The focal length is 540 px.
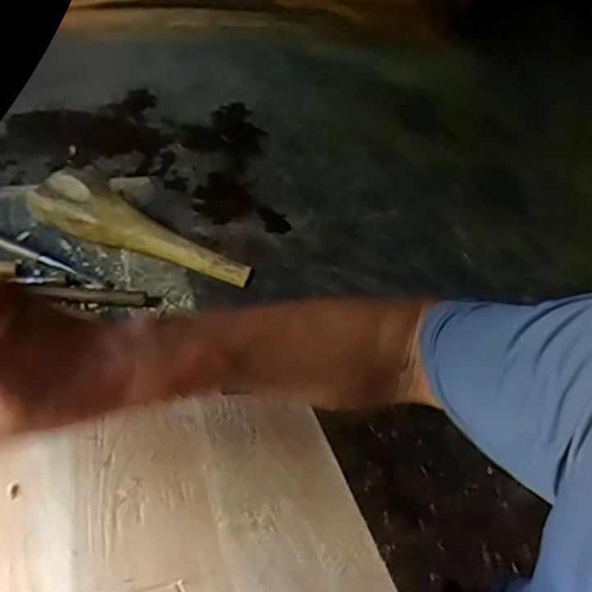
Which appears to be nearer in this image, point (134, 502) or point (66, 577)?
point (66, 577)

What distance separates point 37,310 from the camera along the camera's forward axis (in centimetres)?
30.4

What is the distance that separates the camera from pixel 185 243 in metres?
0.617

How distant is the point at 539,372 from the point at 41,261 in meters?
0.534

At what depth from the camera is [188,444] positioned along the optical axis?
41.7 centimetres

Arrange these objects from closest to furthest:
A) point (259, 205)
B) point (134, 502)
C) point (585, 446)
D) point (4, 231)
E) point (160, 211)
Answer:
1. point (585, 446)
2. point (134, 502)
3. point (4, 231)
4. point (160, 211)
5. point (259, 205)

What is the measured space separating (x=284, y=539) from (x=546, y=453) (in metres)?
0.191

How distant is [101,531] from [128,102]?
5.711 ft

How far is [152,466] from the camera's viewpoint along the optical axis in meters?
0.398

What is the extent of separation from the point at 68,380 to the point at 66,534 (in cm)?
12.9

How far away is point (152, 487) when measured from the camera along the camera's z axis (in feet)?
1.267

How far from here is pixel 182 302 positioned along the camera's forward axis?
0.609 m

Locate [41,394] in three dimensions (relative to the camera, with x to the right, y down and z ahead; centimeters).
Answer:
(-13.5, 5.3, 28.6)

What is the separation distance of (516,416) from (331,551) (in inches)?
6.71

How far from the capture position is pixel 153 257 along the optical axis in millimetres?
637

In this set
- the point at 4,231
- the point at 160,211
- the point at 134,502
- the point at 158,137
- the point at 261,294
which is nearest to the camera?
the point at 134,502

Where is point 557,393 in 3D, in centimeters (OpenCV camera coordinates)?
(14.4, 5.4, 29.7)

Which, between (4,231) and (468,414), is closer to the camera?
(468,414)

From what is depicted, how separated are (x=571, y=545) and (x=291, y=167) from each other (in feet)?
4.919

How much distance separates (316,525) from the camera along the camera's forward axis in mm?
405

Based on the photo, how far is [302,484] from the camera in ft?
1.399

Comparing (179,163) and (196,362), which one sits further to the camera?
(179,163)

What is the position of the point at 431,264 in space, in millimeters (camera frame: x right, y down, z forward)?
(344, -80, 1365)
